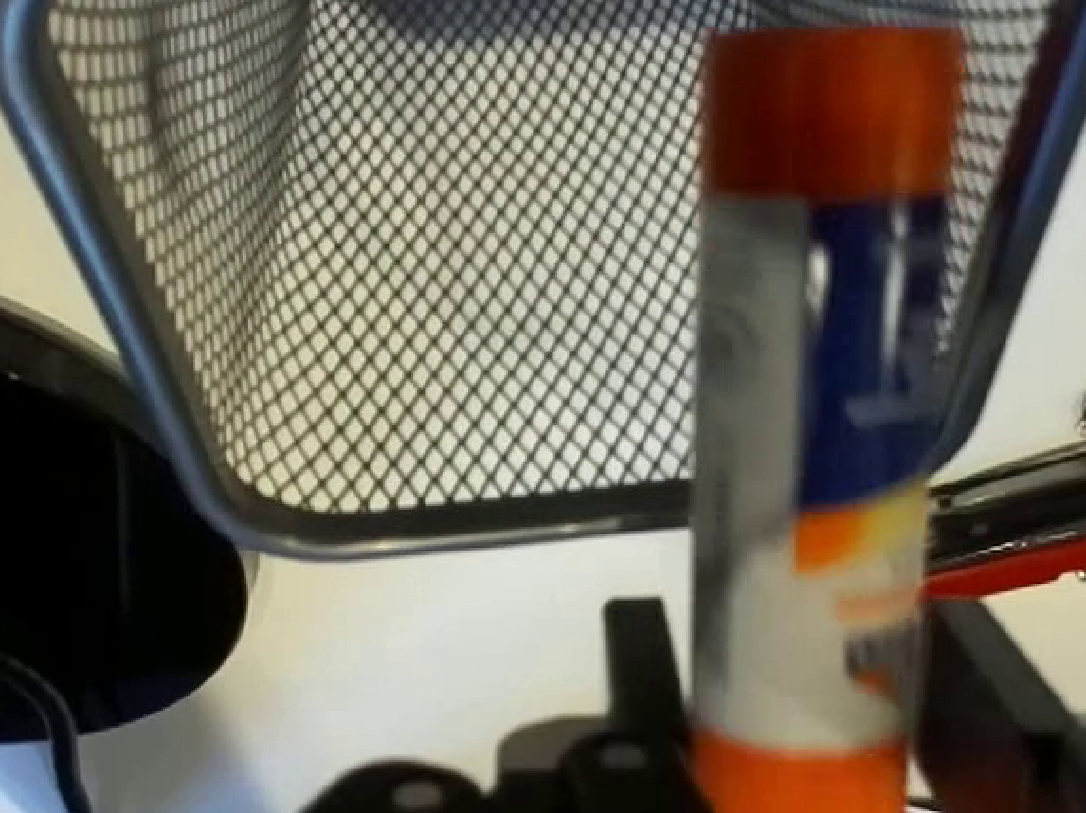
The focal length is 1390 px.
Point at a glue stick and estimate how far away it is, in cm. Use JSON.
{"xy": [825, 97], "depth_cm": 12.5}
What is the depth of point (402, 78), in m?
0.22
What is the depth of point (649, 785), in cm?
12.1
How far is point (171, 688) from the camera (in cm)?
40.5
